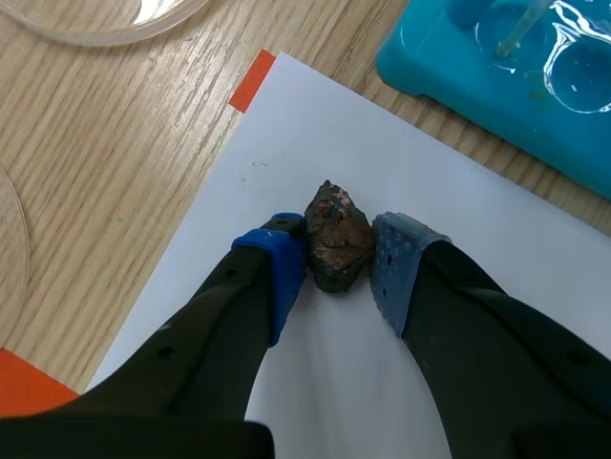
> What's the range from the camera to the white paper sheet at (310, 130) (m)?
Estimated at 0.119 m.
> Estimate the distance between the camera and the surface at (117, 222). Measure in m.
0.119 m from the camera.
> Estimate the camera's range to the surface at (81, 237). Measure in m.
Approximately 0.119 m.
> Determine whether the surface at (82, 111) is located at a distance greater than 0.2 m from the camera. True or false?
False.
